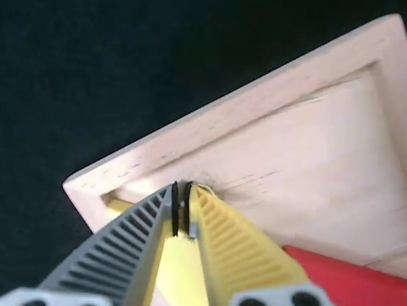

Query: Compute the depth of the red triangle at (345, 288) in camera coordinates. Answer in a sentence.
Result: Along the camera's viewing axis, the red triangle at (345, 288) is 12.6 centimeters out.
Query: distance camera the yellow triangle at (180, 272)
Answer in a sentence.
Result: The distance between the camera and the yellow triangle at (180, 272) comes out to 12.7 centimeters.
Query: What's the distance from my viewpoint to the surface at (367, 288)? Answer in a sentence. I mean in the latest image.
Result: From where the picture was taken, the surface at (367, 288) is about 12.6 centimeters away.
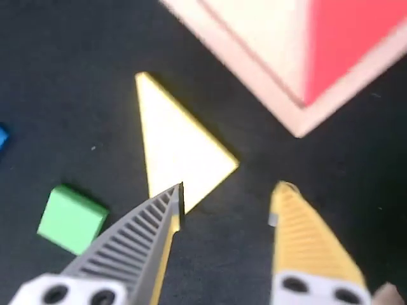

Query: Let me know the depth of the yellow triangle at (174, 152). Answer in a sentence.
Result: The z-distance from the camera to the yellow triangle at (174, 152) is 15.6 centimeters.
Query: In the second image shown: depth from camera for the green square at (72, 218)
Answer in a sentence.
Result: The z-distance from the camera to the green square at (72, 218) is 17.9 centimeters.
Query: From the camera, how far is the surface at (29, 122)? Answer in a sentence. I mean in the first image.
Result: From where the picture was taken, the surface at (29, 122) is about 10.6 centimeters away.
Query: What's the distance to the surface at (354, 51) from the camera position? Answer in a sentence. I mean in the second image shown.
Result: The depth of the surface at (354, 51) is 13.0 centimeters.
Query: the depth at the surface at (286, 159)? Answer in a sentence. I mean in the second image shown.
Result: Relative to the camera, the surface at (286, 159) sits at a depth of 15.3 centimeters.
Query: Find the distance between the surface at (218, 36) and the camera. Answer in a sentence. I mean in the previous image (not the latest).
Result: The surface at (218, 36) sits 9.8 centimeters from the camera.
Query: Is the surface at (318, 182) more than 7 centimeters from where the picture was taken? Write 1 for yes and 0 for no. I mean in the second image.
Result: 1
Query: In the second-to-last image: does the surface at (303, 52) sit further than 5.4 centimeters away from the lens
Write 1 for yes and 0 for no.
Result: 1
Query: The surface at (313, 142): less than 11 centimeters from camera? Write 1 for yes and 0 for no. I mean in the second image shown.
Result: 0
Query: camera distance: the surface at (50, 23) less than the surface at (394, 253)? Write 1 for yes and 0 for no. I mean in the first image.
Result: 1
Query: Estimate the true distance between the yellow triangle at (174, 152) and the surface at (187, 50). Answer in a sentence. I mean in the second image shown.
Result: Measured in 3D, the distance from the yellow triangle at (174, 152) to the surface at (187, 50) is 5.3 centimeters.
